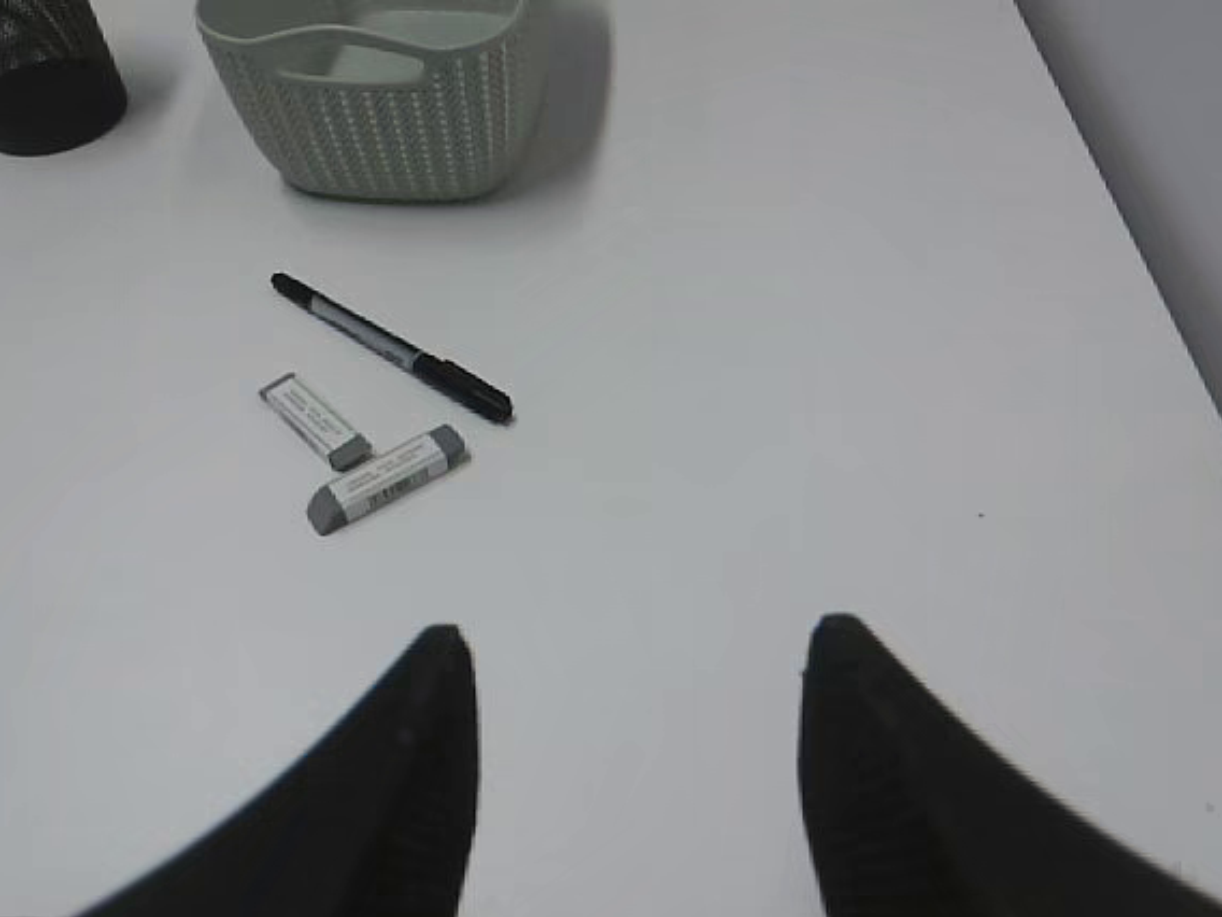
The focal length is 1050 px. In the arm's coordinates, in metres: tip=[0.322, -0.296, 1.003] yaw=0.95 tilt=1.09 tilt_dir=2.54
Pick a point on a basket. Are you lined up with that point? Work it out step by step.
Basket: pixel (368, 95)
Where the gripper would land if it went straight down: below the picture
Gap right in the picture ≈ -0.119 m
Gap up in the picture ≈ 0.366 m
Picture right, in the arm's axes = (cos(yaw), sin(yaw)) = (cos(0.95), sin(0.95)) = (0.582, 0.813)
Picture up, in the arm's axes = (-sin(yaw), cos(yaw)) = (-0.813, 0.582)
Move = gap right * picture right + gap up * picture up = -0.119 * (0.582, 0.813) + 0.366 * (-0.813, 0.582) = (-0.367, 0.116) m
Goal = tip + move = (0.322, -0.296) + (-0.367, 0.116) = (-0.045, -0.180) m
Length of the move = sqrt((-0.367)^2 + 0.116^2) = 0.385 m
Lined up (within 0.02 m)? 0.385 >= 0.02, so no
